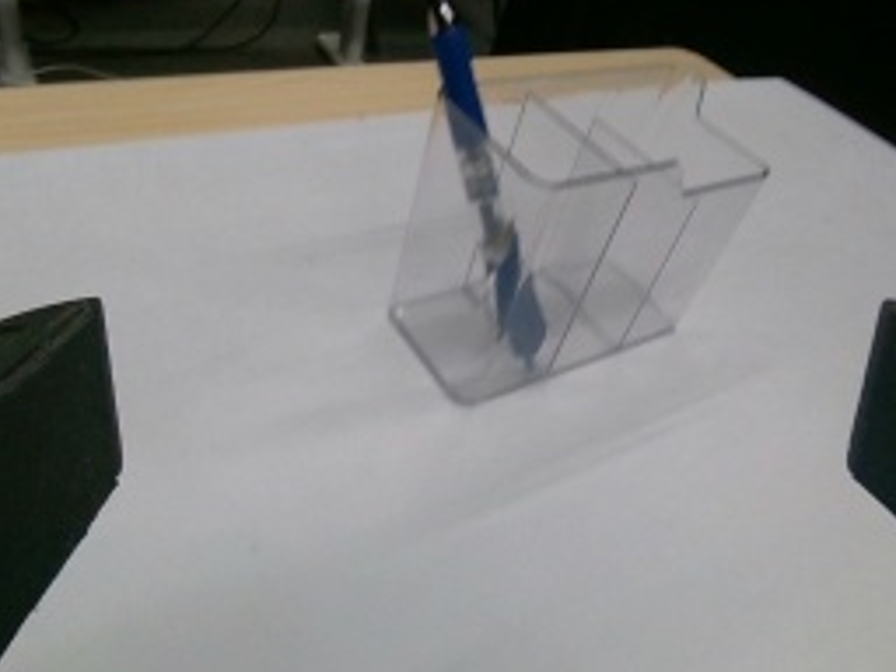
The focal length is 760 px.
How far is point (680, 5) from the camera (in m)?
1.371
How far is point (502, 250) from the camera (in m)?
0.252
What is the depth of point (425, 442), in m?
0.274
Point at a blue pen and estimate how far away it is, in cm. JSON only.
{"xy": [519, 309], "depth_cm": 26.4}
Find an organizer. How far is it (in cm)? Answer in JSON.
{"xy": [628, 183], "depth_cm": 24.4}
